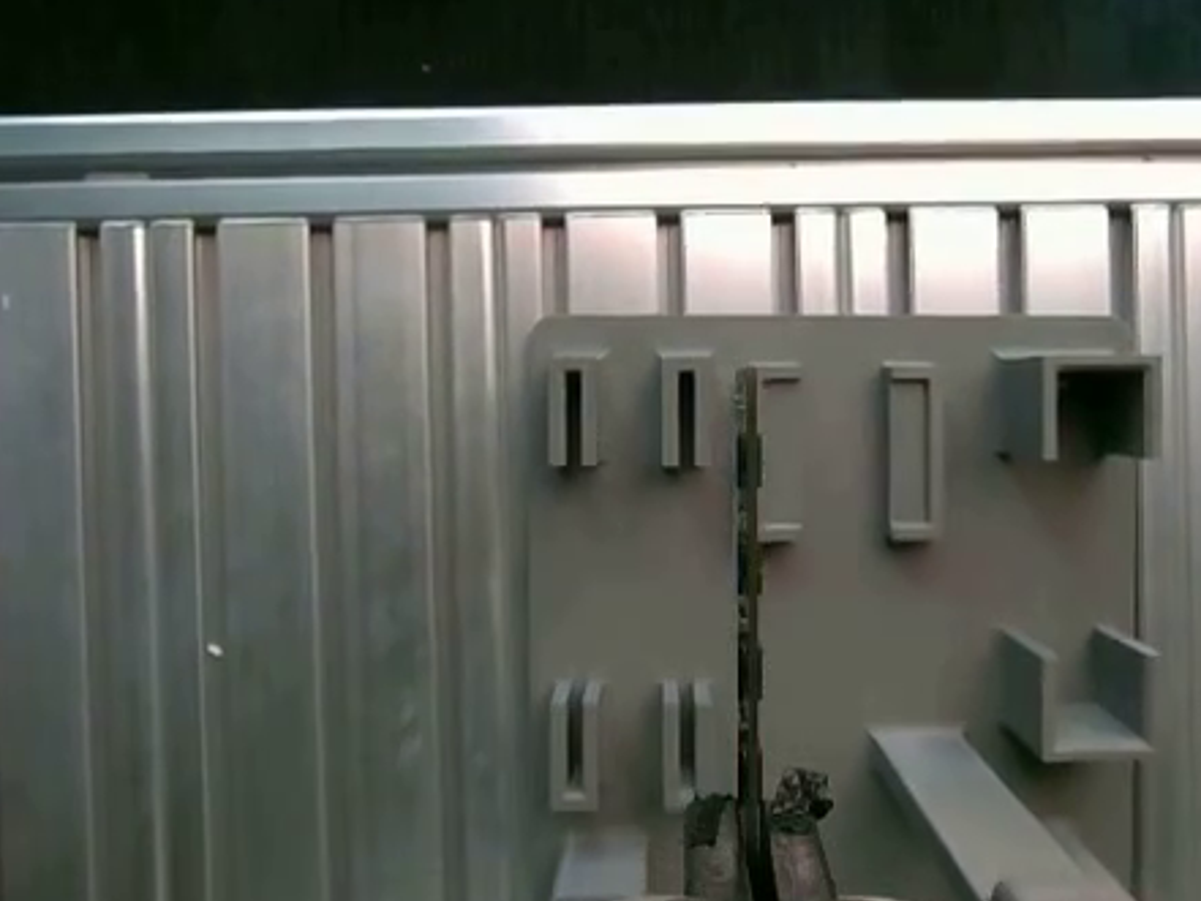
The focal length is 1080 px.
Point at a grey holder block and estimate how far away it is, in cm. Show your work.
Location: (1085, 406)
Edge pixels: (1000, 406), (1158, 406)
Span in the image = 1158 - 1000 = 158 px
Real span ≈ 4.9 cm
Depth = focal length × real span / span in the image = 1080 × 4.9 / 158 = 33.5 cm
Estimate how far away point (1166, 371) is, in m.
0.378
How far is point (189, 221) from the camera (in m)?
0.365
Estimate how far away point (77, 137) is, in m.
0.360
